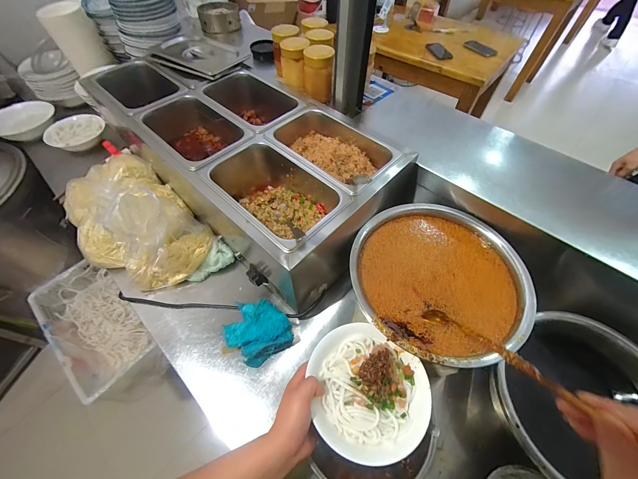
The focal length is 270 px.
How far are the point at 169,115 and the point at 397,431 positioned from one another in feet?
2.584

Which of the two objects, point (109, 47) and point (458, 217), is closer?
point (458, 217)

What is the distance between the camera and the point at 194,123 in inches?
27.82

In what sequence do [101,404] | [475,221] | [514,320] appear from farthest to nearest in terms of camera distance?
[101,404] > [475,221] > [514,320]

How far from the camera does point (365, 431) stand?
0.360 metres

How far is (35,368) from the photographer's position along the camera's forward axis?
1256mm

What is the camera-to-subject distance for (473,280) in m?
0.494

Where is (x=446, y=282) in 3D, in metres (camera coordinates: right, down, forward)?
(0.234, 0.078, 0.493)

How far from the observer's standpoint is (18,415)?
1.106 metres

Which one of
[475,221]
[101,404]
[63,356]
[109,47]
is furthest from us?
[101,404]

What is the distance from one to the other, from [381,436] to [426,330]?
0.169 m

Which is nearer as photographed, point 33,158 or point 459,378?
point 459,378

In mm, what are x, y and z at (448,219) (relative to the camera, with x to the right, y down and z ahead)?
(270, -42, 563)

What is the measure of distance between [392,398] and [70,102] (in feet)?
4.470

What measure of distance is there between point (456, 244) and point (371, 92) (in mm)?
465

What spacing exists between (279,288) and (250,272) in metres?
0.067

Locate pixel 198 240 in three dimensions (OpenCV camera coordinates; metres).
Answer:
(-0.291, 0.002, 0.650)

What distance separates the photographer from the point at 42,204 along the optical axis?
886mm

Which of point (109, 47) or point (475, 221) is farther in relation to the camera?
point (109, 47)

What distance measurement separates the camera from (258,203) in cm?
57.1

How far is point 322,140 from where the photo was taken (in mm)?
612

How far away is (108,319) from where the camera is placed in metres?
0.937

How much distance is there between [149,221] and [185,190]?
21.7cm
